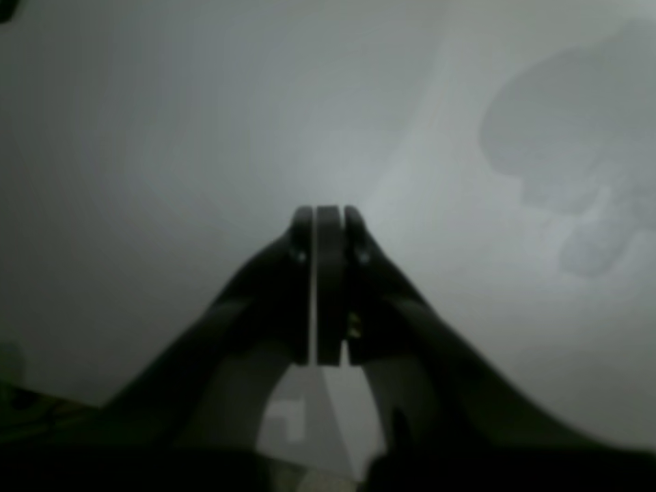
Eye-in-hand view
How far are the point at <295, 106> and the point at <187, 142> from each other? In millimetres, please. No need to be exact. Answer: 76
How far are the point at <164, 230> and the point at <163, 160> from each other? In millimetres, please. No need to be exact. Answer: 49
How far are the point at <407, 408> and the point at <168, 39> from each other? In millimetres, please. No need to be exact. Answer: 294
In this picture, how far from the camera is the point at <168, 39>? In millimetres, please. No need to be exact. Answer: 265
From the camera's point of view, which is nearer: the point at <407, 408> or the point at <295, 106>? Answer: point at <407, 408>
